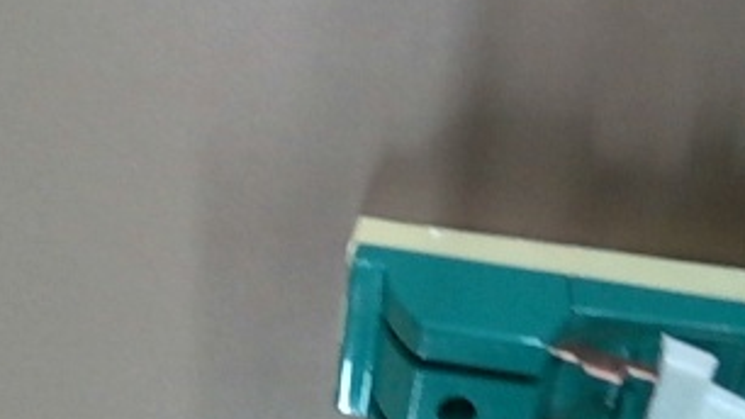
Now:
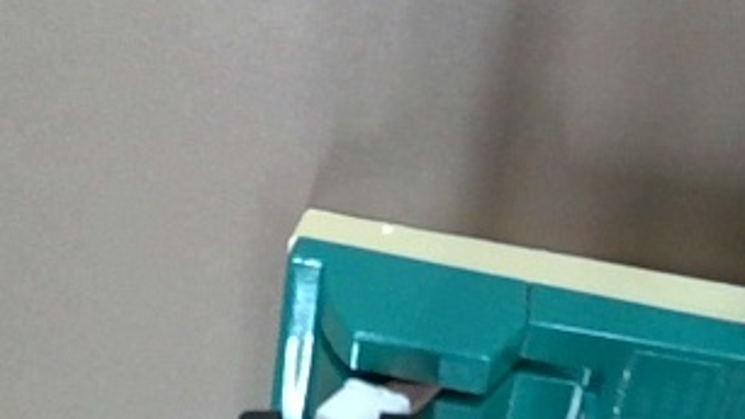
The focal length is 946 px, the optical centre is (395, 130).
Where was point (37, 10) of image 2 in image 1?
[104, 45]
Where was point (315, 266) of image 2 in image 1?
[375, 269]
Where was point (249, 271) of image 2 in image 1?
[305, 276]
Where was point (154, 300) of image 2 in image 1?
[217, 306]
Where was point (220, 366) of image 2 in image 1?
[279, 364]
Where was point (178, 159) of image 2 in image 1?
[238, 176]
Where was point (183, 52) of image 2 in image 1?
[241, 79]
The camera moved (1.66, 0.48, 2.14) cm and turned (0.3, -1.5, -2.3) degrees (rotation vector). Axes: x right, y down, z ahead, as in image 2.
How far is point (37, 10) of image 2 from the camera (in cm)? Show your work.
In image 1: (104, 45)
Lens distortion: small
Corrected for the turn = (104, 45) rotated by (-0.3, 1.5, 2.3) degrees = (135, 40)
Shift in x = 135 - 37 = 98 px
Pixels from centre = 135 - 395 = -260 px
Depth = (focal length * move right - pixels from centre * move ahead) / shift = (946 * 1.66 - (-260) * 2.14) / 98 = (1570.36 - (-556.4)) / 98 = 2126.76 / 98 = 21.7 cm
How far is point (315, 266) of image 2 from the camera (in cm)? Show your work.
In image 1: (375, 269)
Lens distortion: small
Corrected for the turn = (375, 269) rotated by (-0.3, 1.5, 2.3) degrees = (394, 274)
Shift in x = 394 - 315 = 79 px
Pixels from centre = 394 - 395 = -1 px
Depth = (focal length * move right - pixels from centre * move ahead) / shift = (946 * 1.66 - (-1) * 2.14) / 79 = (1570.36 - (-2.14)) / 79 = 1572.5 / 79 = 19.9 cm
